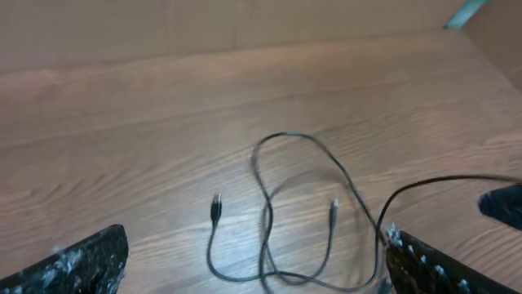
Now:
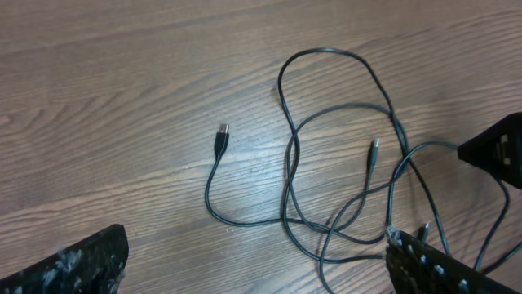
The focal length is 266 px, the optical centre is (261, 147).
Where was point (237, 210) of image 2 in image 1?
[223, 267]
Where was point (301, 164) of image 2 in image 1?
[276, 226]
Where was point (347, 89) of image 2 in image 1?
[310, 164]
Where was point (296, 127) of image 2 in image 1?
[269, 195]
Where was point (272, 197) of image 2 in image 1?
[253, 255]
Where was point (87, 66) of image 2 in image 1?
[102, 149]
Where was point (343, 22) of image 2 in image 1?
[304, 115]
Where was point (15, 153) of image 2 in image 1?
[30, 222]
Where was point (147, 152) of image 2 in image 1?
[146, 218]
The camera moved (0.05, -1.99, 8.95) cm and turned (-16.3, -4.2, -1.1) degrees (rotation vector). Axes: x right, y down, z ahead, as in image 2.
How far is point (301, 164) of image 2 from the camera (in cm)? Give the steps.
Match in image 1: (276, 226)
Lens distortion: small
Corrected for the turn = (276, 226) rotated by (16.3, 4.2, 1.1) degrees = (294, 149)
Parallax in y = 149 − 164 = -15 px
Pixels from centre = 149 − 147 = 2 px
Depth = (focal length × move down − pixels from centre × move ahead) / parallax = (266 × (-1.99) − 2 × 8.95) / (-15) = (-529.34 − 17.9) / (-15) = -547.24 / (-15) = 36.5 cm
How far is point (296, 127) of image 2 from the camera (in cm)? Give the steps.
Match in image 1: (269, 195)
Lens distortion: small
Corrected for the turn = (269, 195) rotated by (16.3, 4.2, 1.1) degrees = (288, 119)
Parallax in x = 288 − 296 = -8 px, too small to triangulate
Estimated depth ≈ 37.3 cm
